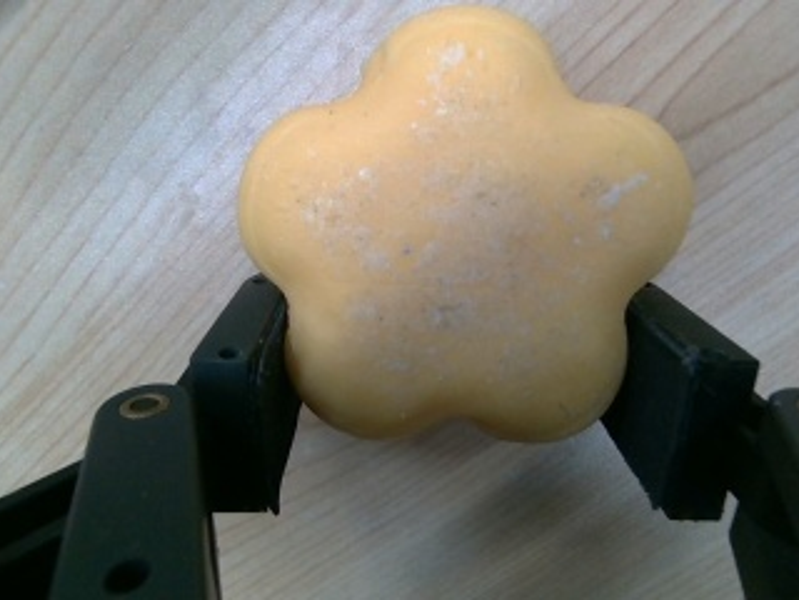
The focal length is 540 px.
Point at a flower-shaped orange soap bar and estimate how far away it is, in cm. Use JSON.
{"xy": [465, 203], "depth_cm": 6.8}
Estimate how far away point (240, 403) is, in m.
0.070
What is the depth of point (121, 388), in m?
0.119
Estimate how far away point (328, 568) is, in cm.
12.5
